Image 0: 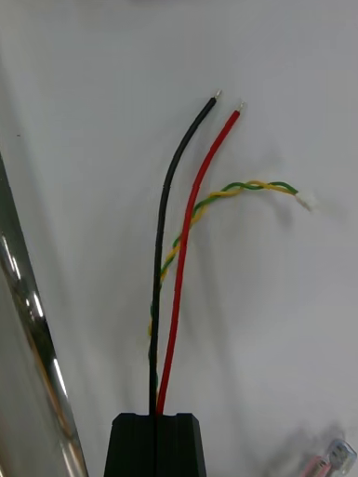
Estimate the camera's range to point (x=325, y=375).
Close to 4.8 inches.
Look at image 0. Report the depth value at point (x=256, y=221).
The camera is 4.4 inches from point (x=256, y=221).
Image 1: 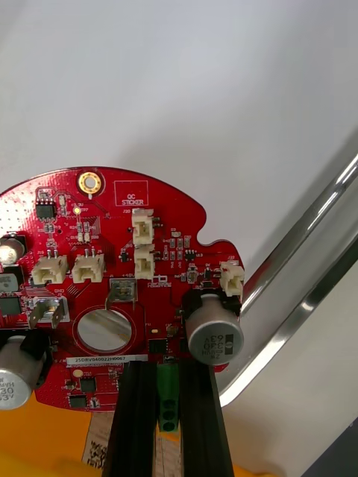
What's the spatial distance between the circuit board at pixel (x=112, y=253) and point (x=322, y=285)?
5.0 inches or so.
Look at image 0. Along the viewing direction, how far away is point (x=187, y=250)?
The depth is 4.5 inches.
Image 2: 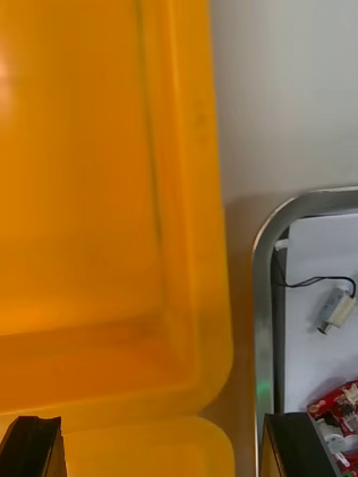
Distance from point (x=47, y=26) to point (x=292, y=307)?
That's roughly 8.1 inches.
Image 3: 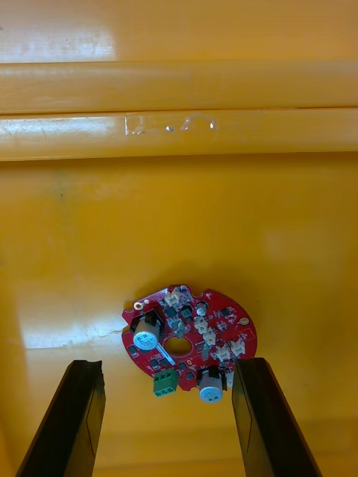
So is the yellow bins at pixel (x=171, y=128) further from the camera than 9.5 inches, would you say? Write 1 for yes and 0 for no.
0
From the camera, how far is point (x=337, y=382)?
Estimated at 9.2 inches.
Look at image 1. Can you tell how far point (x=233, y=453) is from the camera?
Estimated at 9.1 inches.
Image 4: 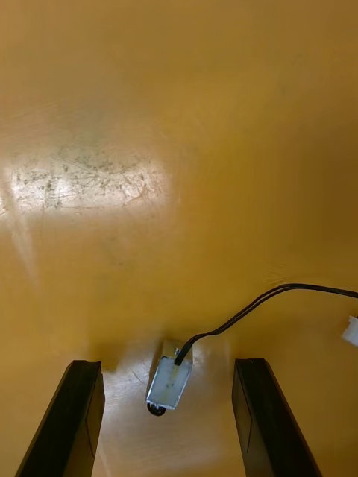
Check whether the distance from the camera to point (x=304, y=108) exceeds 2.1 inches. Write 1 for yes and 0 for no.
1
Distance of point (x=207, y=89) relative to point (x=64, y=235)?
2.6 inches or so.
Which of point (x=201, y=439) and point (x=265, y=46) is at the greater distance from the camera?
Farther: point (x=201, y=439)
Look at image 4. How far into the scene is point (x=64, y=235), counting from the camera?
The camera is 3.9 inches from point (x=64, y=235).
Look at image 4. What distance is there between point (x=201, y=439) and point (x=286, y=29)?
Best guess: 5.7 inches.
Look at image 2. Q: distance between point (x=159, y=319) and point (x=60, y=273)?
Straight line: 2.4 inches.
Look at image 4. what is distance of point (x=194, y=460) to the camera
About 4.6 inches.
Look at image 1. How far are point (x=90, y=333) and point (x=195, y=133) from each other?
approx 4.6 inches
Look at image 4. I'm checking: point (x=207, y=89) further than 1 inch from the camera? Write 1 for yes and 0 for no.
1
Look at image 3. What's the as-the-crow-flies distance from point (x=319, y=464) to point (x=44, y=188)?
Close to 12.9 inches.
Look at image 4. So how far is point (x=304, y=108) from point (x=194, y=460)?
It comes to 5.4 inches.
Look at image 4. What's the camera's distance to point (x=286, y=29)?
It's roughly 3.3 inches from the lens.
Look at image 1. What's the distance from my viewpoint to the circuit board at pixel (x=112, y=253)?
3.5 inches, roughly.
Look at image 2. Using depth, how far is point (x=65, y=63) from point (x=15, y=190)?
Around 2.7 inches, point to point.
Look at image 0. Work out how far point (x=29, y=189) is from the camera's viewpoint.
4.3 inches, roughly.
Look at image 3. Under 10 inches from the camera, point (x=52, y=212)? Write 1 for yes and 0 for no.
1
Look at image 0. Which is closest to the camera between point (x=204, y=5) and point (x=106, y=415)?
Point (x=204, y=5), it seems.
